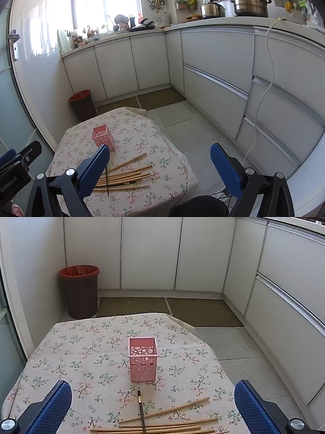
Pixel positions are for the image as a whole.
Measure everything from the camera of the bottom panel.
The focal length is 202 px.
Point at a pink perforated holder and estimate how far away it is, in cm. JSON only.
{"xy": [143, 358], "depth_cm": 49.4}
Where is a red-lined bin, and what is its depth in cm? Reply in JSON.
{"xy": [79, 290], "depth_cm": 113.9}
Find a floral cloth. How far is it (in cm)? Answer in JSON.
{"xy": [76, 361], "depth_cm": 58.5}
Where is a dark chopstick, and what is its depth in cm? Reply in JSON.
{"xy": [143, 423], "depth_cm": 42.1}
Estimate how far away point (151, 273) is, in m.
1.44
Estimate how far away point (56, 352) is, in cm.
60.9
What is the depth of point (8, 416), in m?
0.36
